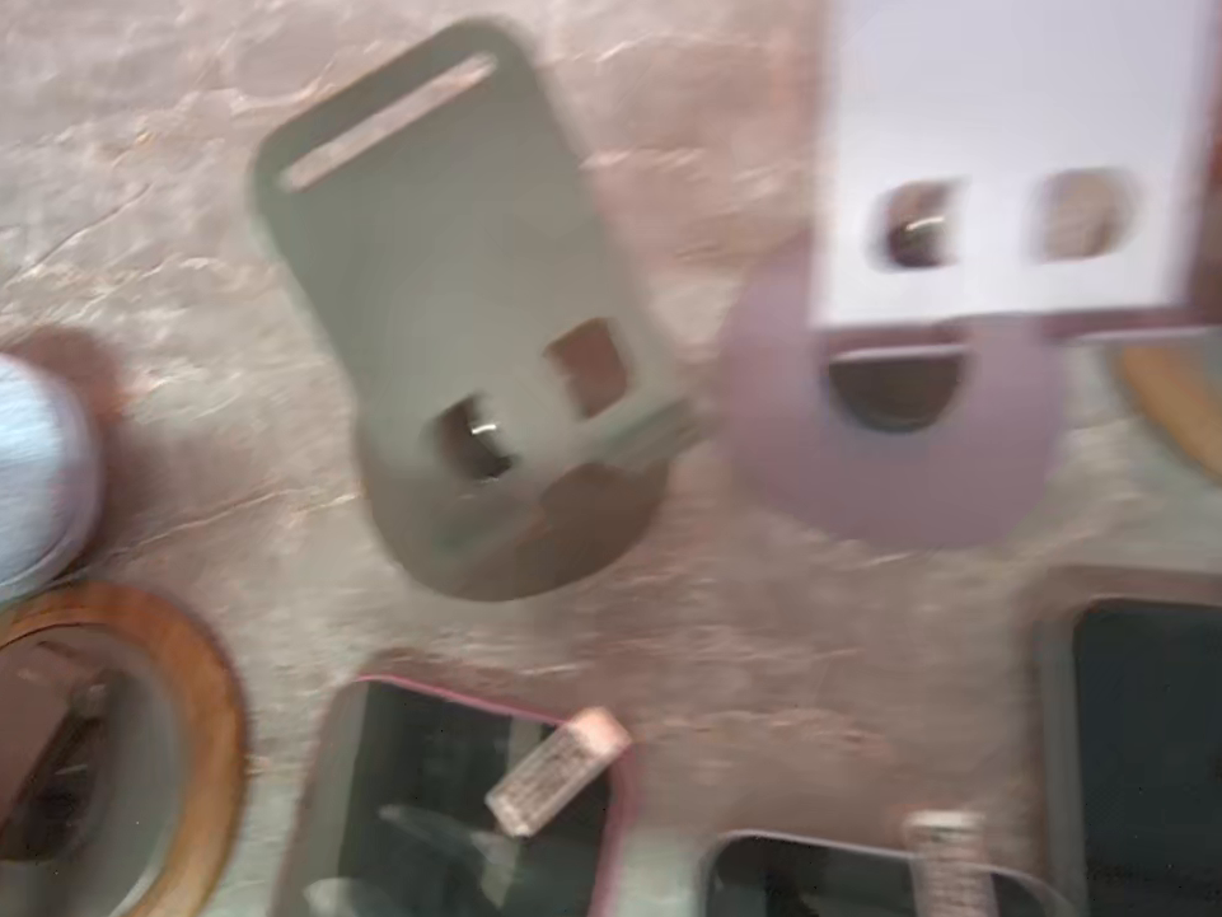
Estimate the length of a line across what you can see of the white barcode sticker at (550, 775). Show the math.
Real size ≈ 3.5 cm
Endpoints: (498, 824), (613, 717)
Size in the image = √((613 − 498)² + (824 − 717)²) = 157 px
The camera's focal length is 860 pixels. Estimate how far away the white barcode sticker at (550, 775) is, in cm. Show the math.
Depth = focal length × real size / size in the image = 860 × 3.5 / 157 = 19.2 cm
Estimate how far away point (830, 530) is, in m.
0.205
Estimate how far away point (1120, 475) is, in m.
0.199
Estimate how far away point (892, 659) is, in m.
0.194
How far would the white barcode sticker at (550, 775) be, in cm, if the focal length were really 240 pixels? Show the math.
Depth = focal length × real size / size in the image = 240 × 3.5 / 157 = 5.4 cm
